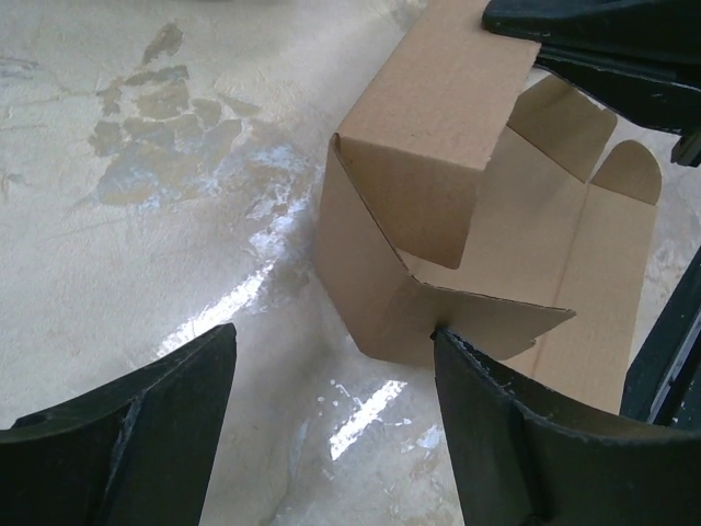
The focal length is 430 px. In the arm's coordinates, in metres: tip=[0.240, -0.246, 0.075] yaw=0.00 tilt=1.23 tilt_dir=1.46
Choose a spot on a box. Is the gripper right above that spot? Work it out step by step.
Box: pixel (468, 219)
Where the gripper would land: (299, 363)
Gap right in the image ≈ 0.032 m
Gap up in the image ≈ 0.031 m
Image right, in the arm's axes = (cos(yaw), sin(yaw)) = (cos(0.00), sin(0.00)) = (1.000, 0.000)
Image up, in the arm's axes = (-sin(yaw), cos(yaw)) = (0.000, 1.000)
Move = gap right × image right + gap up × image up = 0.032 × (1.000, 0.000) + 0.031 × (0.000, 1.000) = (0.032, 0.031) m
New position = tip + move = (0.240, -0.246) + (0.032, 0.031) = (0.272, -0.215) m
Length of the move = √(0.032² + 0.031²) = 0.045 m
Lined up (within 0.02 m)? 0.045 ≥ 0.02, so no
